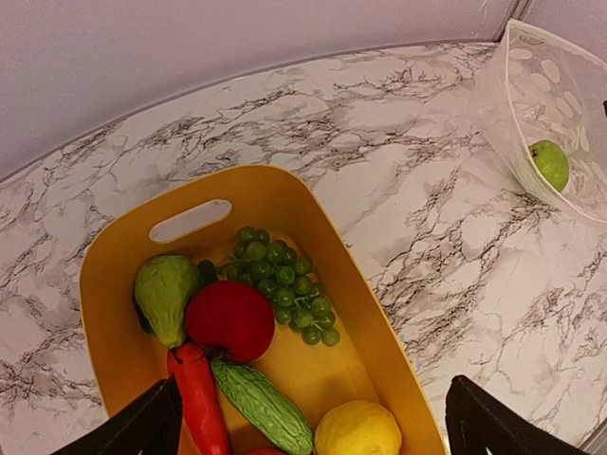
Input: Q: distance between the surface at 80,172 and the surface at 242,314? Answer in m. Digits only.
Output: 0.357
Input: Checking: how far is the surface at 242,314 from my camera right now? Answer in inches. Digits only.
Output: 9.8
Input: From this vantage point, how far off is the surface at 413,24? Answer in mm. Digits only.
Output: 498
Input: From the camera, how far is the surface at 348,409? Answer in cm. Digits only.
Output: 24.2
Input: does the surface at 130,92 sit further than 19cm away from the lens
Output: Yes.
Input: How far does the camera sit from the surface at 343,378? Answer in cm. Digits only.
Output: 29.3
